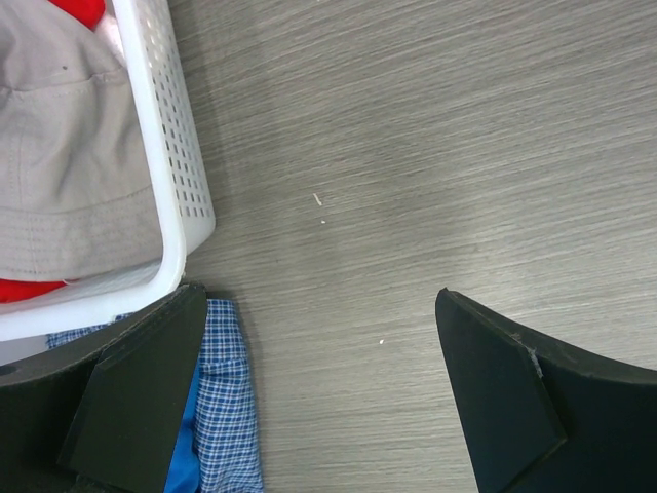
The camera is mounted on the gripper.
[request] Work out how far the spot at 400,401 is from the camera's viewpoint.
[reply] 310 millimetres
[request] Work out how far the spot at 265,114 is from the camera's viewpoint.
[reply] 314 millimetres
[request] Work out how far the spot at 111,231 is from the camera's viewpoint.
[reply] 284 millimetres
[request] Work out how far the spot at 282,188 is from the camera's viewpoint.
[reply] 317 millimetres
